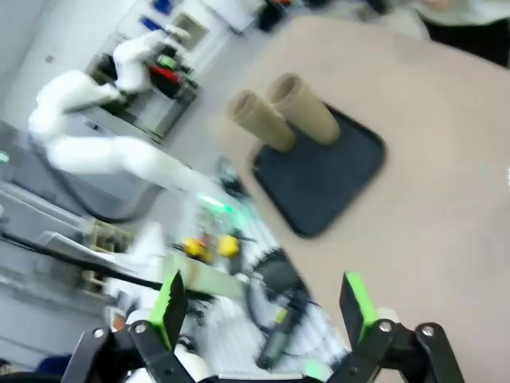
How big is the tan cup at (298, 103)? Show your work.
True size: about 18.2 cm
Endpoints: (275, 82), (337, 138)
Size in pixels = sqrt((337 - 275)^2 + (138 - 82)^2) = 84 px
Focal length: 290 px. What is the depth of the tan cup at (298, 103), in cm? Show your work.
Distance = focal length * true size / size in pixels = 290 * 18.2 / 84 = 62.8 cm
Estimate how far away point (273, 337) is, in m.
0.644
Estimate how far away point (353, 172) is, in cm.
55.2
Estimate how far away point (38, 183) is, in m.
3.949
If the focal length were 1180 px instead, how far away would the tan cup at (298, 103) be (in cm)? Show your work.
Distance = focal length * true size / size in pixels = 1180 * 18.2 / 84 = 255.7 cm
